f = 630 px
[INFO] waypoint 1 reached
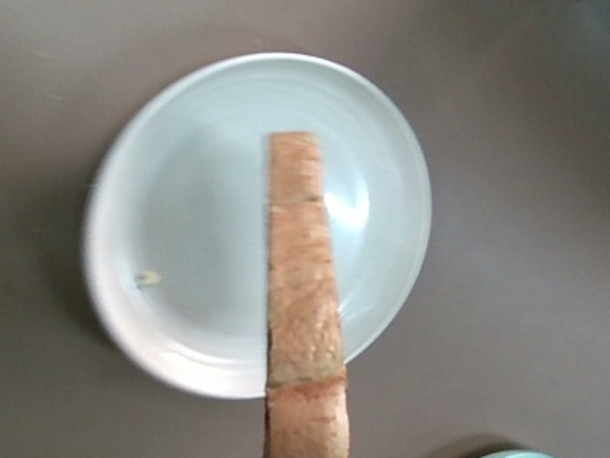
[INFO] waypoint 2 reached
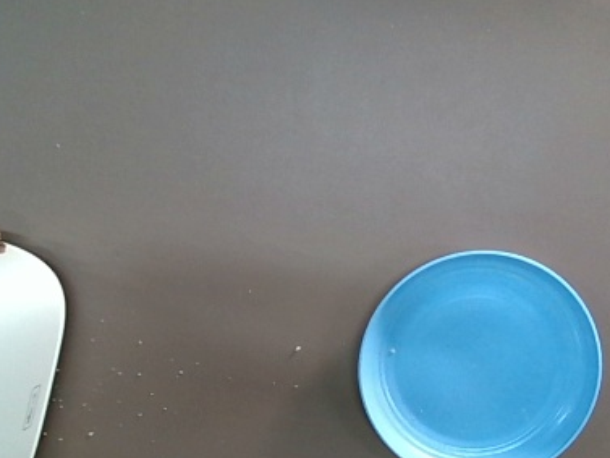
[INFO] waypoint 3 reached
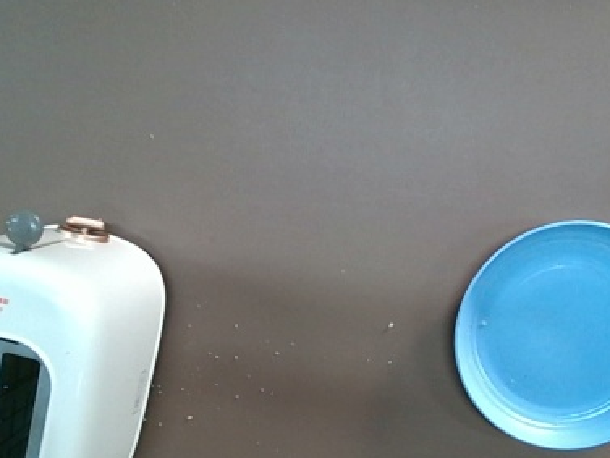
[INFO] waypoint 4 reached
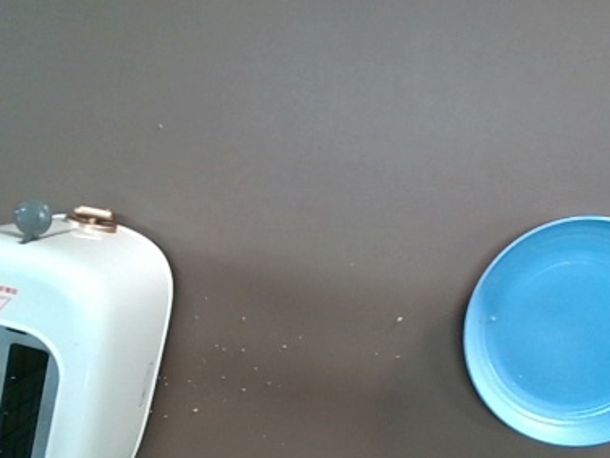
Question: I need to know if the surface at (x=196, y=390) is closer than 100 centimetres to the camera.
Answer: yes

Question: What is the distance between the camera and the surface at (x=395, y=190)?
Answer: 53.1 centimetres

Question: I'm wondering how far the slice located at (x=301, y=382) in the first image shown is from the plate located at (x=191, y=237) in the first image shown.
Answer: 25.5 centimetres

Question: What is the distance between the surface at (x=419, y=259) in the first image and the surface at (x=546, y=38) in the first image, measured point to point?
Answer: 17.4 centimetres

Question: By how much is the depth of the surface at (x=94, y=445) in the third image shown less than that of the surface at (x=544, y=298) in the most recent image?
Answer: 9.8 centimetres

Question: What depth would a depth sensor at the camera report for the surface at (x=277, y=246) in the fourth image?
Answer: 53.9 centimetres

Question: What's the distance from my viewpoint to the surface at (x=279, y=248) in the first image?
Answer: 13.2 centimetres

